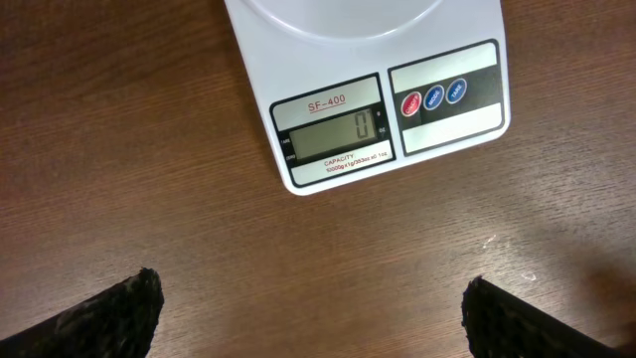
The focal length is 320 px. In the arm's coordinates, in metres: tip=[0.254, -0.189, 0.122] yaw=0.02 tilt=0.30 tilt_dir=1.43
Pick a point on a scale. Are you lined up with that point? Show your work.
Scale: at (379, 73)
Going straight down, the gripper lands at: (307, 197)
Gap right in the picture ≈ 0.042 m
Gap up in the picture ≈ 0.081 m
Picture right, in the arm's axes = (cos(yaw), sin(yaw)) = (cos(0.02), sin(0.02)) = (1.000, 0.020)
Picture up, in the arm's axes = (-sin(yaw), cos(yaw)) = (-0.020, 1.000)
Move = gap right · picture right + gap up · picture up = 0.042 · (1.000, 0.020) + 0.081 · (-0.020, 1.000) = (0.040, 0.082) m
New position = tip + move = (0.254, -0.189) + (0.040, 0.082) = (0.294, -0.107) m
Distance to move = √(0.040² + 0.082²) = 0.091 m
Lined up (within 0.02 m)? 0.091 ≥ 0.02, so no
